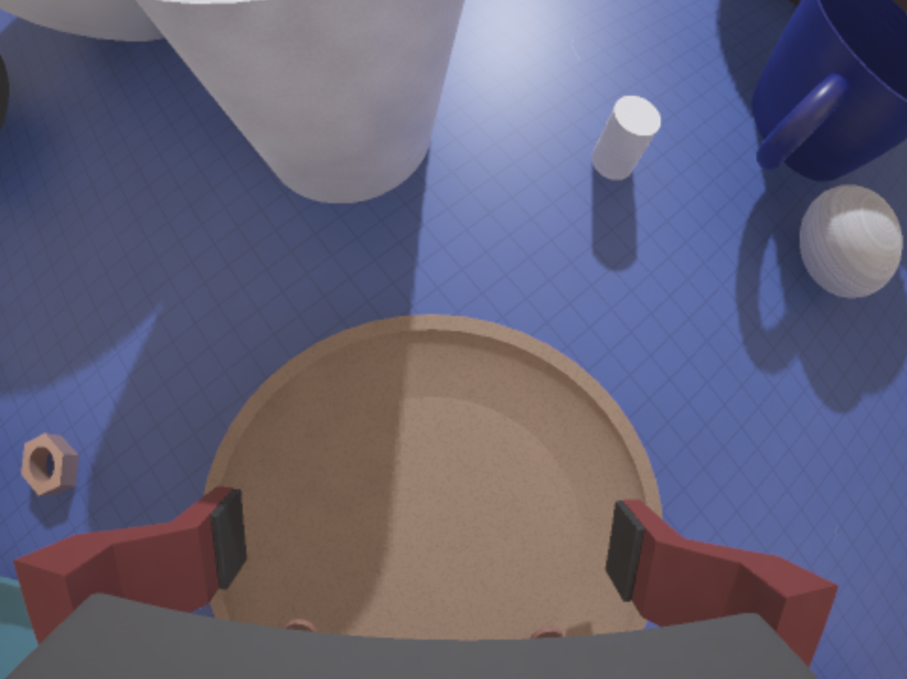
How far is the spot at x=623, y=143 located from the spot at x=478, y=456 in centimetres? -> 11.2
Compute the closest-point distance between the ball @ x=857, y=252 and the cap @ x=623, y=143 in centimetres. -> 6.8
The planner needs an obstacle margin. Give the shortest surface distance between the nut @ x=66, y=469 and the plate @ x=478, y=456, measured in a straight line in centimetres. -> 5.6
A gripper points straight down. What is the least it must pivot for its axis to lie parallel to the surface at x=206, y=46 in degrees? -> 8
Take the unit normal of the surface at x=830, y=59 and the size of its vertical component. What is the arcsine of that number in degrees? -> 2
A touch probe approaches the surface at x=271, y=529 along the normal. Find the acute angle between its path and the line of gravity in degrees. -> 15
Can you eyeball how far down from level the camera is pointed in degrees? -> 77
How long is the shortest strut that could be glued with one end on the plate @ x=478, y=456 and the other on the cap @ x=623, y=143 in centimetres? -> 7.1
